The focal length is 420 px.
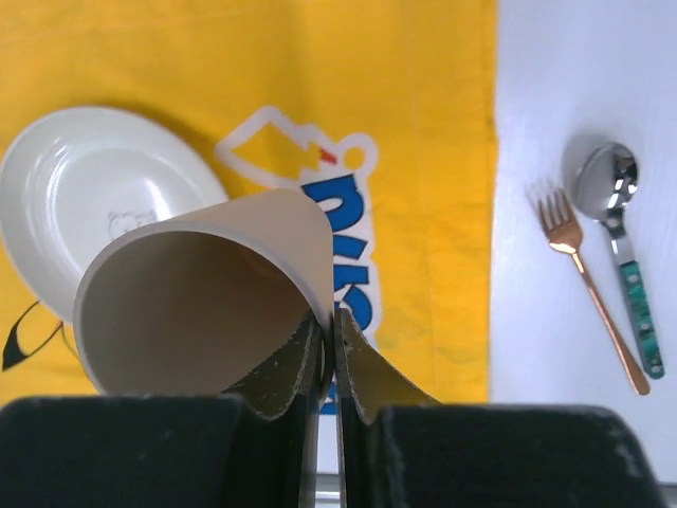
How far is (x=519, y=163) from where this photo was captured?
0.291 metres

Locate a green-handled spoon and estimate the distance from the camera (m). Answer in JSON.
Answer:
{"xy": [622, 237], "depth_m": 0.300}

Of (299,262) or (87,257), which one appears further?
(87,257)

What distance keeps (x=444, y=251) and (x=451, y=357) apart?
3.93 inches

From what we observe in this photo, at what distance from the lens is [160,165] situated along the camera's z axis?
0.312 m

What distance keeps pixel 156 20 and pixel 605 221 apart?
344mm

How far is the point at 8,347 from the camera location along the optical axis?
40.8 centimetres

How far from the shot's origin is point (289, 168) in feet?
1.007

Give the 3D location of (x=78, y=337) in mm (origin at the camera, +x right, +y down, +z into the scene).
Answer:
(-86, 26, 136)

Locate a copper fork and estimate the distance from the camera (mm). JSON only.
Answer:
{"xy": [585, 278], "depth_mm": 318}

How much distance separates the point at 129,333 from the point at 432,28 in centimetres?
24.8

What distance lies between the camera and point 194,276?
19.5cm

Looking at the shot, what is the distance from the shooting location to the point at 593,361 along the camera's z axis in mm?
347

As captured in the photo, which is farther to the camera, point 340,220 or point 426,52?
point 340,220

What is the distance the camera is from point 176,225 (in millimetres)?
122

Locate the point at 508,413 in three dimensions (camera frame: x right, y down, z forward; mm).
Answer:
(14, 13, 33)

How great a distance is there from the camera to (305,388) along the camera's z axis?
0.080 m

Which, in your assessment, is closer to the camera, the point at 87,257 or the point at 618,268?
the point at 618,268

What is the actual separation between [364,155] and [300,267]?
0.183 metres
